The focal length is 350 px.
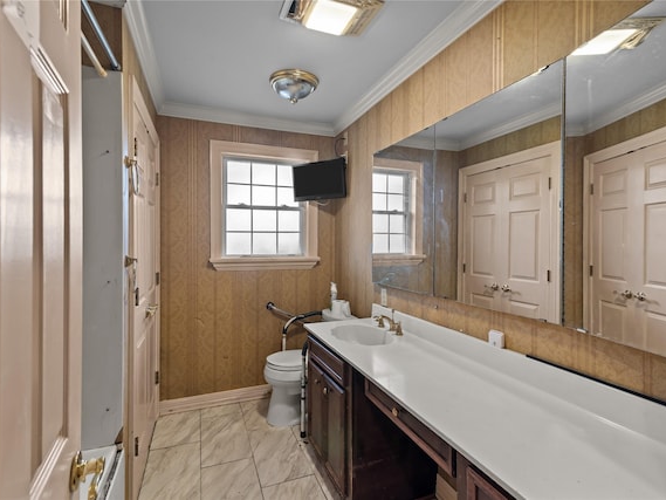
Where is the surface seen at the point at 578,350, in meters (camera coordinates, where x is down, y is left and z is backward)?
(0.37, -0.90, -1.28)

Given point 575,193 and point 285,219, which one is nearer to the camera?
point 575,193

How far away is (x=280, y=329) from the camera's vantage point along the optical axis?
322 cm

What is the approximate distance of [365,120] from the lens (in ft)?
9.07

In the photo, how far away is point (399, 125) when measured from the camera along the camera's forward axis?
7.58 ft

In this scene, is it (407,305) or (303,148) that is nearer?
(407,305)

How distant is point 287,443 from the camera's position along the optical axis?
2.45 m

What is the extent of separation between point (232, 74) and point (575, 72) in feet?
6.48

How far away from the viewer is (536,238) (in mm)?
1404

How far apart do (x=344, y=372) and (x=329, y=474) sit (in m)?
0.71

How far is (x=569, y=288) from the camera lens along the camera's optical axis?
4.18 feet

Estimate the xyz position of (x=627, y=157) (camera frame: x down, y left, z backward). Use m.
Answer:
(-0.29, -0.93, -1.10)

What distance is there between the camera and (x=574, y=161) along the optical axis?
4.09ft

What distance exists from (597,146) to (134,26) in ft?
6.80

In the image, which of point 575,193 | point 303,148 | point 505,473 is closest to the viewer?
point 505,473

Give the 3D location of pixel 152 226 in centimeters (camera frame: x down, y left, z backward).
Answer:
(-17, 129, -251)

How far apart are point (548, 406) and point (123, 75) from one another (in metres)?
2.15

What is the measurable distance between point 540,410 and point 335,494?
4.22 feet

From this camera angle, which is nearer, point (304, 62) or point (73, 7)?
point (73, 7)

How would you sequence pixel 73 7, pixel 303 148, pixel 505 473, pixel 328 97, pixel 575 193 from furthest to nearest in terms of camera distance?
pixel 303 148 > pixel 328 97 > pixel 575 193 > pixel 505 473 > pixel 73 7

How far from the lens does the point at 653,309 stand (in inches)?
40.7

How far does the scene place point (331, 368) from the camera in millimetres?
1943

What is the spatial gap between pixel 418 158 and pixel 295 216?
1.52 m
